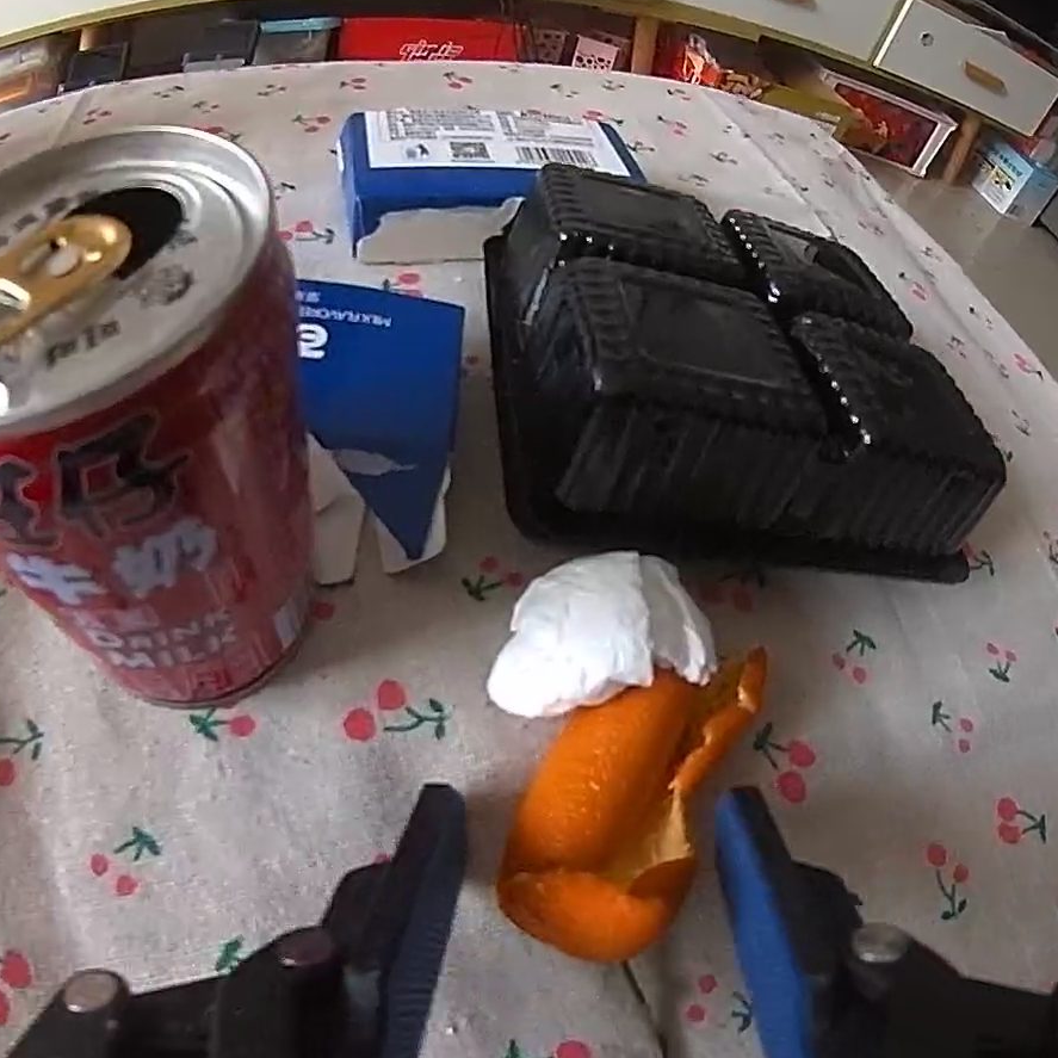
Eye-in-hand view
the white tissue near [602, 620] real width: 2.5 cm.
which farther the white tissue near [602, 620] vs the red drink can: The white tissue.
